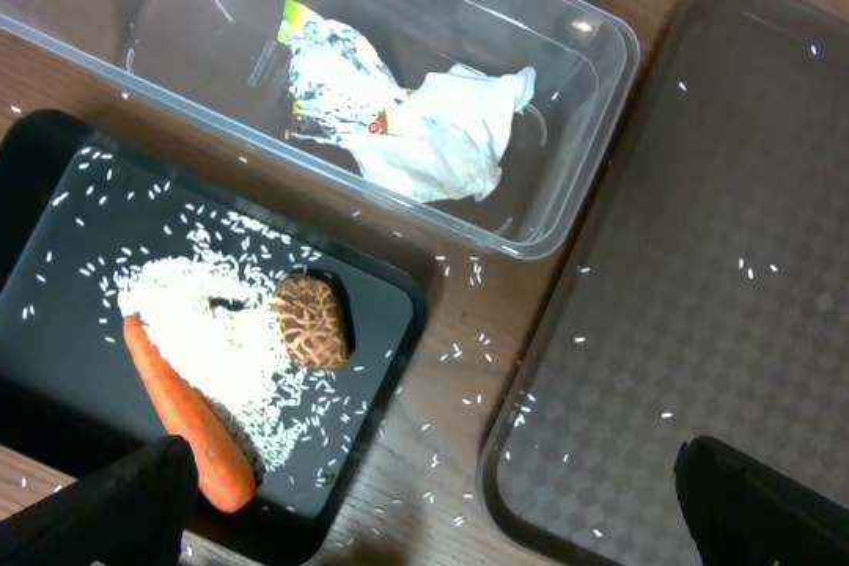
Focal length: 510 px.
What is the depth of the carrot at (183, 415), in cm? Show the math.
Physical span: about 13.8 cm
Edges: (124, 325), (242, 503)
Span in the image = sqrt((242 - 124)^2 + (503 - 325)^2) = 214 px
Distance = focal length * physical span / span in the image = 510 * 13.8 / 214 = 32.9 cm
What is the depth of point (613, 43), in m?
0.255
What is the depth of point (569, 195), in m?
0.257
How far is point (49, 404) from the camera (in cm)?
32.9
